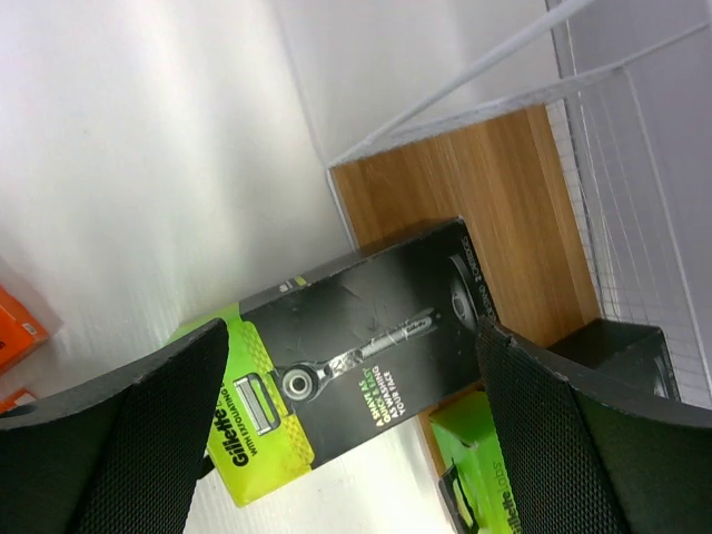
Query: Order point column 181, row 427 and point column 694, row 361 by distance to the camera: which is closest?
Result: Point column 181, row 427.
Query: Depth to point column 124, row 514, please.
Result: 8.3 cm.
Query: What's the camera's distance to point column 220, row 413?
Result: 22.5 cm.
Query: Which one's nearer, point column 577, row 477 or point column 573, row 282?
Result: Point column 577, row 477.
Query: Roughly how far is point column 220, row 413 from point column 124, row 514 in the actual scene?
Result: 14.7 cm.
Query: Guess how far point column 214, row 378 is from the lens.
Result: 13.4 cm.
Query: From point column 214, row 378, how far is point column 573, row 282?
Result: 32.2 cm.
